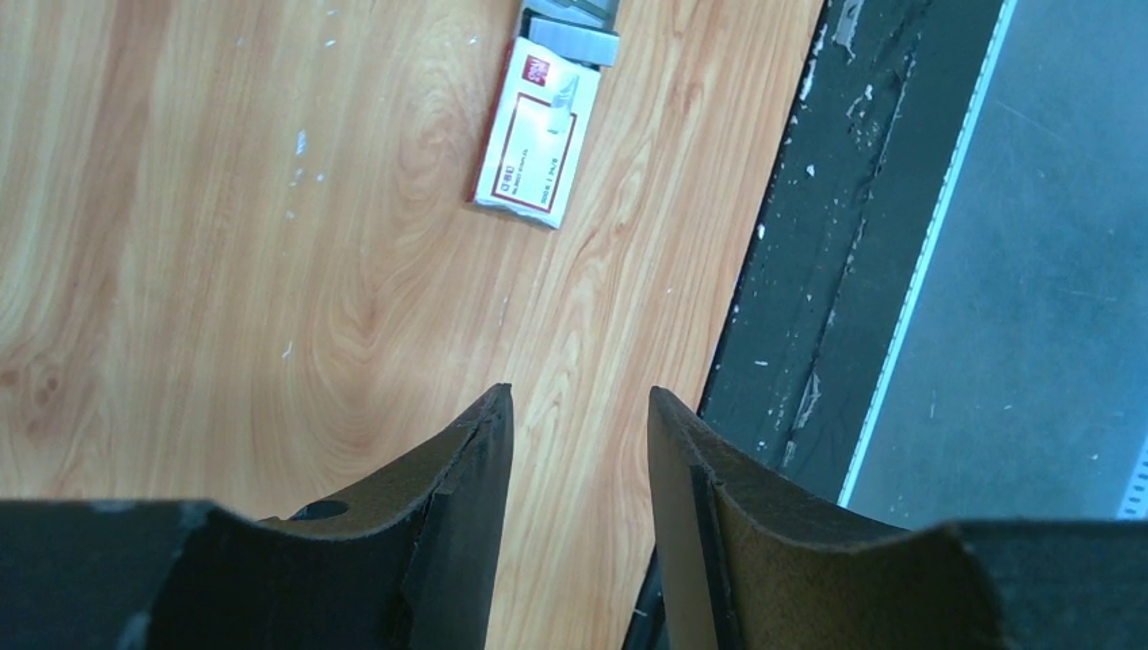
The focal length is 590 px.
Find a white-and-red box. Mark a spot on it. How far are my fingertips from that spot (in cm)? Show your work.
Where the fingertips would meet: at (579, 399), depth ~ 14.9 cm
White-and-red box: at (547, 95), depth ~ 23.7 cm
Forward = object depth - fingertip depth = 23.7 - 14.9 = 8.8 cm
Right of the fingertips ~ -1.4 cm
Down from the fingertips ~ -11.3 cm
Distance = sqrt(forward**2 + right**2 + down**2) = sqrt(8.8**2 + (-1.4)**2 + (-11.3)**2) = 14.4 cm
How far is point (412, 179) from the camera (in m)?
0.23
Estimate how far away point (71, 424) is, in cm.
20.5
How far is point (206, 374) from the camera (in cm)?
21.9
